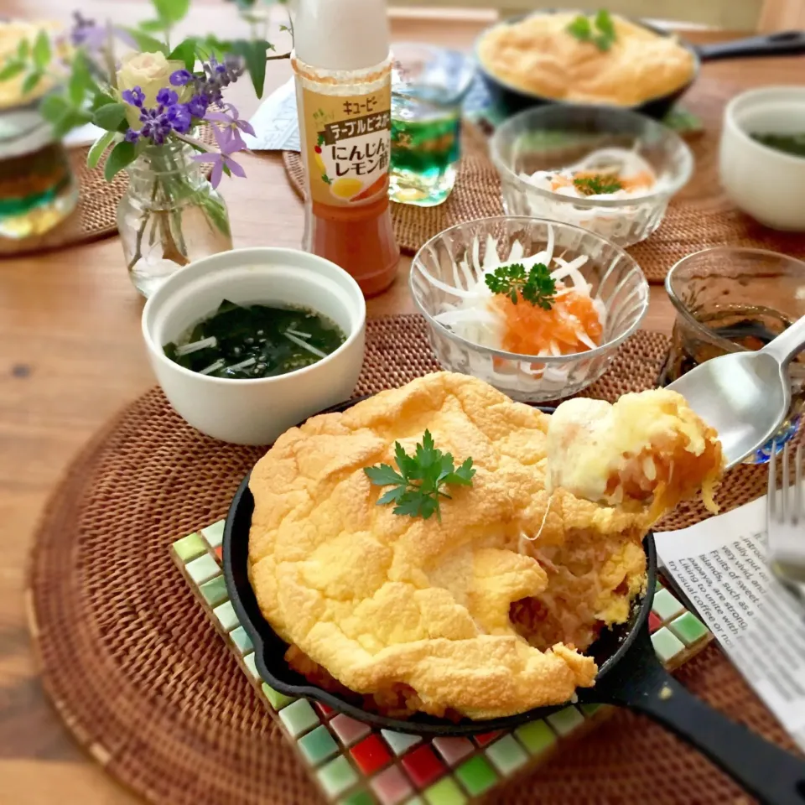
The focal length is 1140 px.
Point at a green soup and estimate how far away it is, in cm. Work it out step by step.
Pixel: (256, 341)
Edges: (165, 350), (343, 333)
Span in the image = √((343 − 165)² + (350 − 333)²) = 179 px
Actual span ≈ 7.9 cm
Depth = focal length × actual span ÷ span in the image = 1140 × 7.9 ÷ 179 = 50.3 cm
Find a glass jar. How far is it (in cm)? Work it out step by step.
Pixel: (169, 215)
Edges: (149, 294), (179, 142)
Span in the image = √((179 − 149)² + (294 − 142)²) = 155 px
Actual span ≈ 7.5 cm
Depth = focal length × actual span ÷ span in the image = 1140 × 7.5 ÷ 155 = 55.2 cm
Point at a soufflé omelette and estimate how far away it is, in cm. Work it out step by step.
Pixel: (477, 543)
Edges: (259, 600), (719, 466)
Span in the image = √((719 − 259)² + (600 − 466)²) = 479 px
Actual span ≈ 17.6 cm
Depth = focal length × actual span ÷ span in the image = 1140 × 17.6 ÷ 479 = 41.9 cm
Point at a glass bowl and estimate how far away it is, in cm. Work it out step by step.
Pixel: (497, 248)
Edges: (410, 282), (640, 322)
Span in the image = √((640 − 410)² + (322 − 282)²) = 233 px
Actual span ≈ 11.3 cm
Depth = focal length × actual span ÷ span in the image = 1140 × 11.3 ÷ 233 = 55.3 cm
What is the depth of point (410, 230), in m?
0.620
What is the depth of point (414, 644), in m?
0.397
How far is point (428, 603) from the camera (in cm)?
40.5
